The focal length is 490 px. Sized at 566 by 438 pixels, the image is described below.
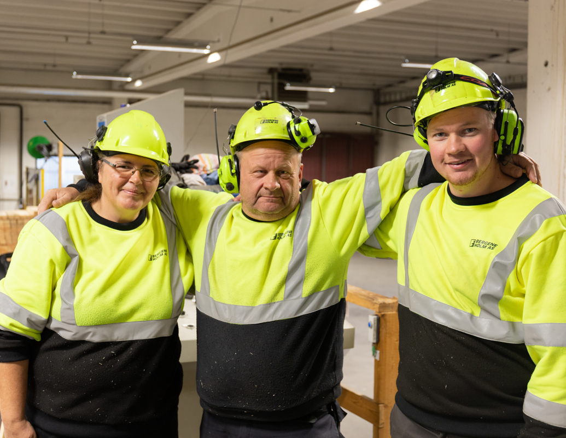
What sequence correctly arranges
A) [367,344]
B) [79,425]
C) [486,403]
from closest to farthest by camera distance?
1. [486,403]
2. [79,425]
3. [367,344]

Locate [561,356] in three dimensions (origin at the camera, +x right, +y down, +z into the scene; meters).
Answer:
(0.76, 0.37, 1.31)

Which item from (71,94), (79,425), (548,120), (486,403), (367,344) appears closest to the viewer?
(486,403)

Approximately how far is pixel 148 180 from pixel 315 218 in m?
0.66

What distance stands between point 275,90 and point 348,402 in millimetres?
11100

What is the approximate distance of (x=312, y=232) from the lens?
1.86 meters

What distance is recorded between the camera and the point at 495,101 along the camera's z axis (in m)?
1.51

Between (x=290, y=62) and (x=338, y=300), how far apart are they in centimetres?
1157

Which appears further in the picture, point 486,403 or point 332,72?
point 332,72

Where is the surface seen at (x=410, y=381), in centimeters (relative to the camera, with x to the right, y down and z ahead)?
(44, 56, 167)

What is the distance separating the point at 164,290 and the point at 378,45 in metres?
10.2

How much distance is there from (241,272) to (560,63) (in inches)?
131

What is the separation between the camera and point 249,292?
1.80 m

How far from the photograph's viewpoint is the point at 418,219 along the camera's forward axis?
170 centimetres

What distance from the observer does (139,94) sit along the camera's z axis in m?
13.0

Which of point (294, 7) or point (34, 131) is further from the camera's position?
point (34, 131)

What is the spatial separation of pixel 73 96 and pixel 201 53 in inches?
246

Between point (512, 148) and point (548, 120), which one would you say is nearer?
point (512, 148)

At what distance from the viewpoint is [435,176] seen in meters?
1.74

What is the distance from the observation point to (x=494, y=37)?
32.9 ft

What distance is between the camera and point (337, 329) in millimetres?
1916

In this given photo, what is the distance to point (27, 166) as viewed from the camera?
45.3 feet

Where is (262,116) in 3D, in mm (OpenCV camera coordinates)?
(-81, -398, 1893)
